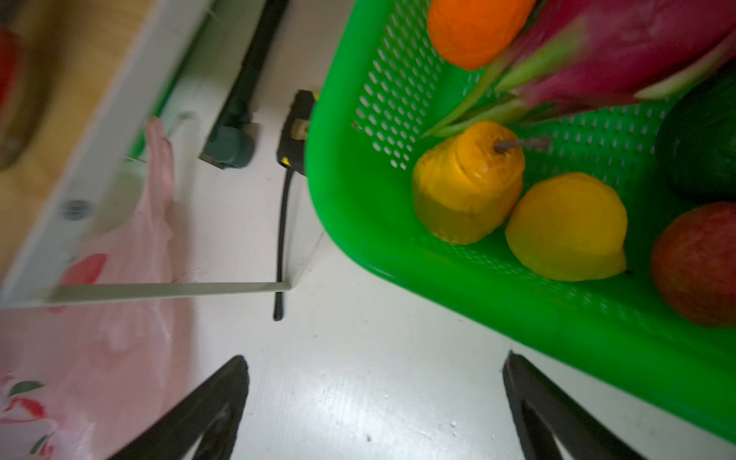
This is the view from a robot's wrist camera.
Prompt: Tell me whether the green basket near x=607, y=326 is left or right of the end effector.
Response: right

